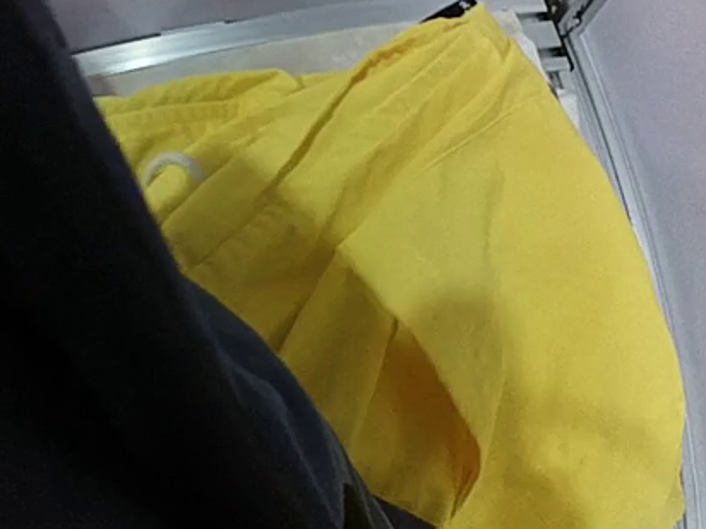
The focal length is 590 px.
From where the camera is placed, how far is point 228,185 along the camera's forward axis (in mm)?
194

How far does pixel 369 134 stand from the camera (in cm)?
20.5

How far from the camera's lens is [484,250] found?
0.212 m

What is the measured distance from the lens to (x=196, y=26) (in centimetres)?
33.9

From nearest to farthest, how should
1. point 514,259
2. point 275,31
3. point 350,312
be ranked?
point 350,312
point 514,259
point 275,31

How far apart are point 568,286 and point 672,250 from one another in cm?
19.1

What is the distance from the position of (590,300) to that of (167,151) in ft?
0.580

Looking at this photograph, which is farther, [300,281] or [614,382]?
[614,382]

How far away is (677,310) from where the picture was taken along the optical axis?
36.3 centimetres

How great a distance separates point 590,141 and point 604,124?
0.021m

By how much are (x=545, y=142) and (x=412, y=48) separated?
67 millimetres

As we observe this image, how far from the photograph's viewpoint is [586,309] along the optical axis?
221mm

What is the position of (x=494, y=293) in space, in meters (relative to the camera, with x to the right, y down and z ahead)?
(0.052, 0.011, 0.210)

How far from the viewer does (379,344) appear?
0.195 metres

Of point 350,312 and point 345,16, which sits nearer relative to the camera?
point 350,312

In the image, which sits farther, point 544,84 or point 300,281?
point 544,84

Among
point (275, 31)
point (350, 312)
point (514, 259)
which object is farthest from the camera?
point (275, 31)

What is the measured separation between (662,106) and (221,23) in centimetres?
29.2

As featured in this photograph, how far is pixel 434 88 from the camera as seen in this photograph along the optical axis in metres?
0.215

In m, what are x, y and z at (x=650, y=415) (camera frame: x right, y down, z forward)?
(0.125, 0.065, 0.221)

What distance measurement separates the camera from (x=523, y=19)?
0.377 meters

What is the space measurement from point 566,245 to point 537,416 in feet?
0.222

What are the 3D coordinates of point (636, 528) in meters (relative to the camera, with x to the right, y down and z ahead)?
(0.127, 0.119, 0.224)
